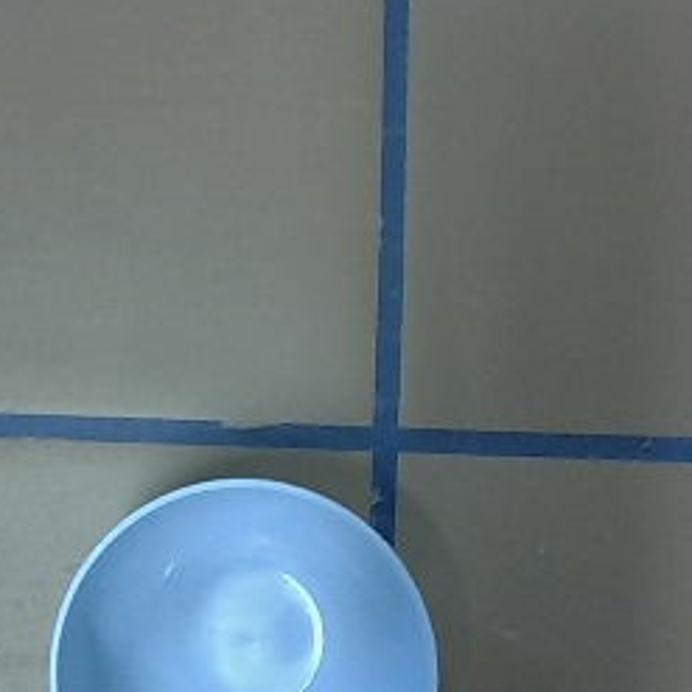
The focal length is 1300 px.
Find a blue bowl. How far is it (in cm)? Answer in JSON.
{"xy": [245, 679], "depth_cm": 50.9}
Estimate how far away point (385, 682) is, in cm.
49.2
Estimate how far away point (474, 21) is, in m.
0.509
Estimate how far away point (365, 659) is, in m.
0.499
